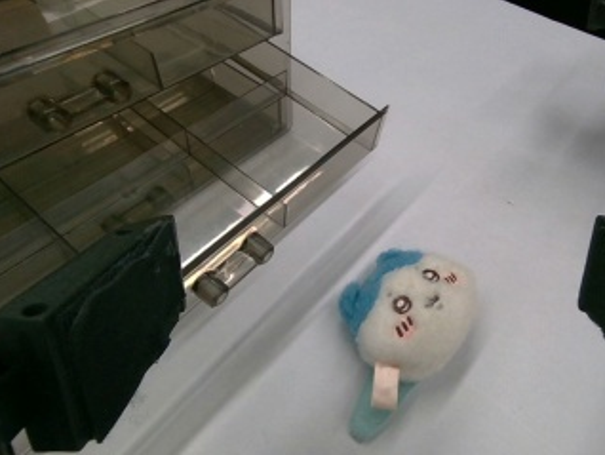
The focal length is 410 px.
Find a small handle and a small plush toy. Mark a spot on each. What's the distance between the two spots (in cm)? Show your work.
Small handle: pixel (52, 113), depth ~ 14.8 cm
Small plush toy: pixel (408, 309), depth ~ 17.6 cm
Gap in the image plane ~ 15.2 cm
Depth gap = 17.6 - 14.8 = 2.8 cm
Straight-line distance = sqrt(gap in the image plane**2 + depth gap**2) = sqrt(15.2**2 + 2.8**2) = 15.5 cm
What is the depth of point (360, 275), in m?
0.22
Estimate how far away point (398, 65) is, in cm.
34.8
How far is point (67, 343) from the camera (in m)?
0.06
